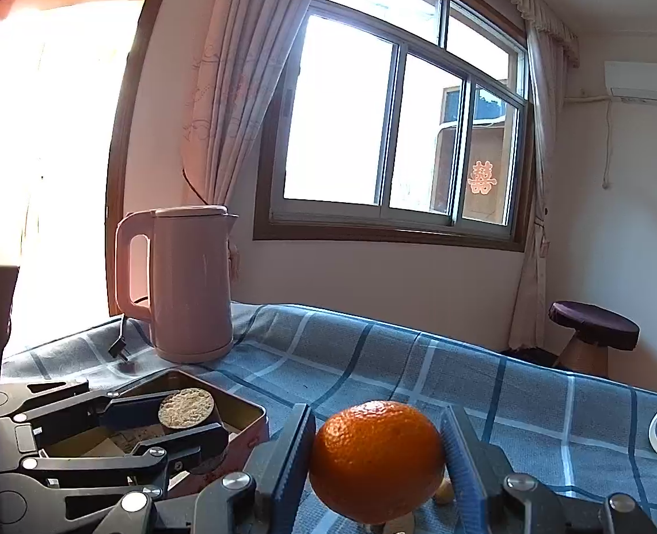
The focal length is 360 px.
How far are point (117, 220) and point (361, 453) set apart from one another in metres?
1.221

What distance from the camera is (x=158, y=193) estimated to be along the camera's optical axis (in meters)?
1.095

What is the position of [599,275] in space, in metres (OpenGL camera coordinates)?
(1.874, 0.012, -1.941)

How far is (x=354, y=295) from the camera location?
1.560 m

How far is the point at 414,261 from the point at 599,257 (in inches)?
57.84

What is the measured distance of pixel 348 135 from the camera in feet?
4.975

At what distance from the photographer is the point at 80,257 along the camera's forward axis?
102.8cm

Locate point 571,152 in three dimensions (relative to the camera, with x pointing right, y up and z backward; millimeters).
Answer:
(1738, 935, -2073)

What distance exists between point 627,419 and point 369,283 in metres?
1.306

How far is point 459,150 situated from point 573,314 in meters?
1.144

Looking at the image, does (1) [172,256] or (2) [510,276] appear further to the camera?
(2) [510,276]

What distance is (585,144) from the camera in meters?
1.973

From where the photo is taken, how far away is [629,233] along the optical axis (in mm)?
1743

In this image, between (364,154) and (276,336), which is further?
(364,154)

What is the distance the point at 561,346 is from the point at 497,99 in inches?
69.51

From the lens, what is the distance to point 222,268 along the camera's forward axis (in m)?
0.528

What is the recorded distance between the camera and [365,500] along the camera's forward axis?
0.085m

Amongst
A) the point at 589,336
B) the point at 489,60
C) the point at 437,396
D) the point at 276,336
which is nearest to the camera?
the point at 437,396

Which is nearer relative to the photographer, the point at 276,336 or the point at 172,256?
the point at 172,256

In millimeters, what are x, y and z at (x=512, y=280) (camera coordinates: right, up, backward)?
(1246, -61, -2183)

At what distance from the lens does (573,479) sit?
25.0cm

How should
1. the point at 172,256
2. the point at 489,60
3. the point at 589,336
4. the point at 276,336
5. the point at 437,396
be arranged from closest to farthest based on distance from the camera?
1. the point at 437,396
2. the point at 172,256
3. the point at 276,336
4. the point at 589,336
5. the point at 489,60

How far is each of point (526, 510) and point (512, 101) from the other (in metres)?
2.498
